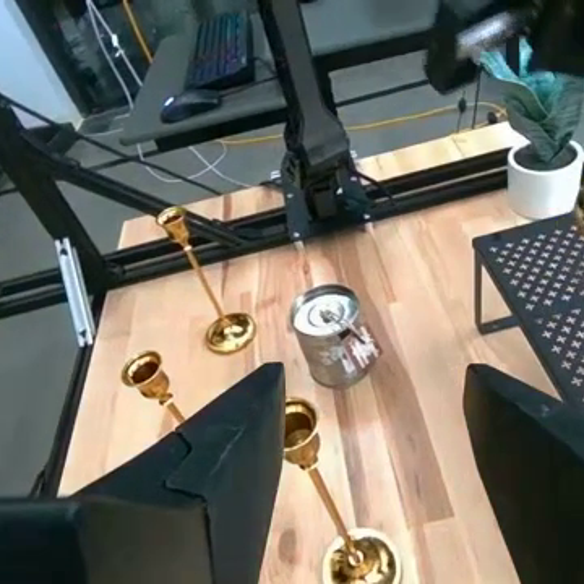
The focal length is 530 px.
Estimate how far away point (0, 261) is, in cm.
271.5
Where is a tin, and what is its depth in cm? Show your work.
Location: (333, 333)
Opposite edges: (313, 288), (353, 382)
Size in pixels = √((353 - 313)² + (382 - 288)²) = 102 px
True size ≈ 11.3 cm
Distance = focal length · true size / size in pixels = 530 · 11.3 / 102 = 58.7 cm
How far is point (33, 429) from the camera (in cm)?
176.8
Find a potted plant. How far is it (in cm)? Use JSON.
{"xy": [542, 94], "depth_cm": 63.1}
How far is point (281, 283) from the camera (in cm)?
74.7
